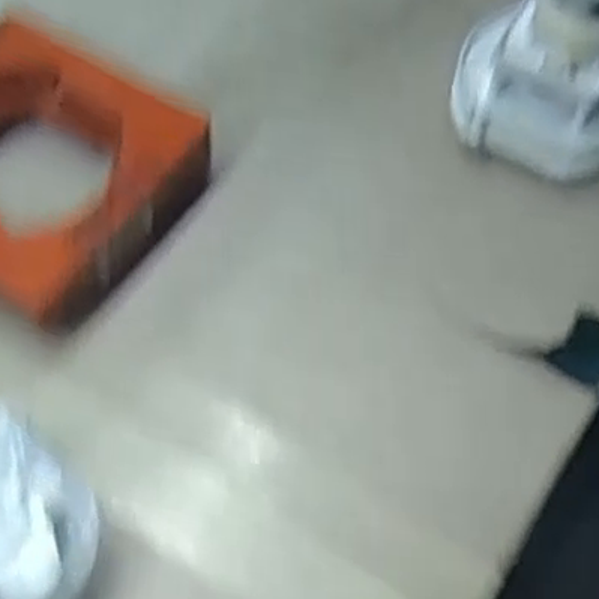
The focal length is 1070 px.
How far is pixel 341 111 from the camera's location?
0.46 meters

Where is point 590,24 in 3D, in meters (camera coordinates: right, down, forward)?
(0.099, -0.093, 0.370)

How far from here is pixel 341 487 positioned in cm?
35.2

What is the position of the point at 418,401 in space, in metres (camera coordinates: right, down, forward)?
(0.041, 0.036, 0.372)

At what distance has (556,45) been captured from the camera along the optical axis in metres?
0.37

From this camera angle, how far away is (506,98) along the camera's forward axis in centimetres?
39.4

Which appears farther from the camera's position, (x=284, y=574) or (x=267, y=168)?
(x=267, y=168)

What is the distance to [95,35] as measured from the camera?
0.48m

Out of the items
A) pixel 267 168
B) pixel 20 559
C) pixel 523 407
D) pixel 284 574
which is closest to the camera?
pixel 20 559

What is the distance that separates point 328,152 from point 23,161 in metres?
0.12

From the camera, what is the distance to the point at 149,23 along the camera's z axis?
0.47m

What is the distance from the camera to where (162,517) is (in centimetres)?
34.1

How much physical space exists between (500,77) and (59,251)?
0.556ft

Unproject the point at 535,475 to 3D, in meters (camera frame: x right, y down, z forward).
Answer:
(0.078, 0.059, 0.357)

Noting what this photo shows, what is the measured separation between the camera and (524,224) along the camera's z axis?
16.55 inches

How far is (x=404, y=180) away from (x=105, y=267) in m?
0.13

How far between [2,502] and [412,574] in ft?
0.43

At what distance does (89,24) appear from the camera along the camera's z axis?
0.48 m

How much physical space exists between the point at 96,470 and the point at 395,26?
24.5 cm

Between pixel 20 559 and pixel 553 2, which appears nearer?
pixel 20 559

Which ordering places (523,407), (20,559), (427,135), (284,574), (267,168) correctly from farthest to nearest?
(427,135)
(267,168)
(523,407)
(284,574)
(20,559)

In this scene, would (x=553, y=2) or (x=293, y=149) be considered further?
(x=293, y=149)

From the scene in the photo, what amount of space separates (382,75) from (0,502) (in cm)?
26.8
